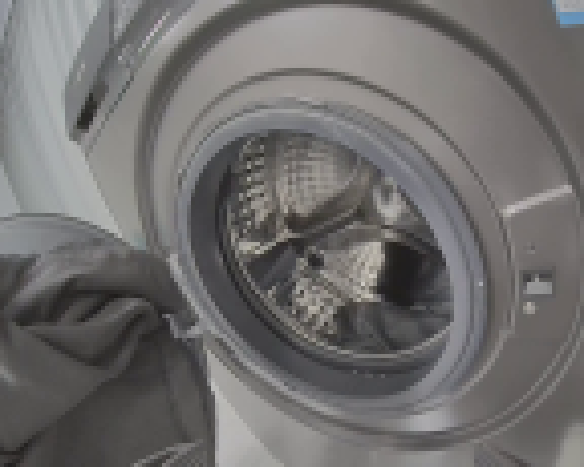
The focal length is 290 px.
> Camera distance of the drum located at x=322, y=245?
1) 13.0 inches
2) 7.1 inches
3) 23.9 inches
3
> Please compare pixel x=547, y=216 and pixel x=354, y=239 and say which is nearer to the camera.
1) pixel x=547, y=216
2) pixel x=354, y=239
1
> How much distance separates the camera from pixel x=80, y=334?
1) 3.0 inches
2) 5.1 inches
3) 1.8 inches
2
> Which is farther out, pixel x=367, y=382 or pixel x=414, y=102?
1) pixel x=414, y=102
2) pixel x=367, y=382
2
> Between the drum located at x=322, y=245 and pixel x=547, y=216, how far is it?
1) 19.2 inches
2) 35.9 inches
1
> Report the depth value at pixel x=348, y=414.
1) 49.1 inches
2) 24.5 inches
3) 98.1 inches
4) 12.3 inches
4
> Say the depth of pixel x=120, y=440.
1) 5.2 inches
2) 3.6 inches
1
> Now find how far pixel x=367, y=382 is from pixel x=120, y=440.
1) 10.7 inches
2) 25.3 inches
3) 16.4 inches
1
